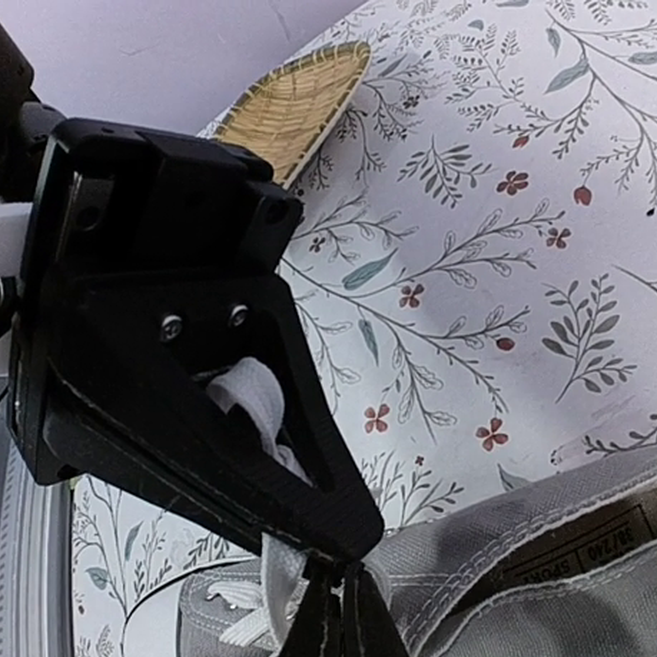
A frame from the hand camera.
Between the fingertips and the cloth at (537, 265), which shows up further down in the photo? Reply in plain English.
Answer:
The fingertips are further down in the photo.
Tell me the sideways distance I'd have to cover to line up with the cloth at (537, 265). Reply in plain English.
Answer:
The sideways correction needed to align the end effector with the cloth at (537, 265) is 8.8 cm right.
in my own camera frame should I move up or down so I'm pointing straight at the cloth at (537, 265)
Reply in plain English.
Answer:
In image space, the end effector points at the cloth at (537, 265) after moving up.
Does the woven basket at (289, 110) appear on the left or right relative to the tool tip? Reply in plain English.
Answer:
In the photo, the woven basket is found to the left of the gripper.
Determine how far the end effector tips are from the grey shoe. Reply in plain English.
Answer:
The distance separating the grey shoe from the fingertips is 7.4 cm.
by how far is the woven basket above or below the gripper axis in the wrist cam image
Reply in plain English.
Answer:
Viewed through the wrist-mounted camera, the woven basket is displaced vertically from the gripper's boresight by 10.1 cm up.
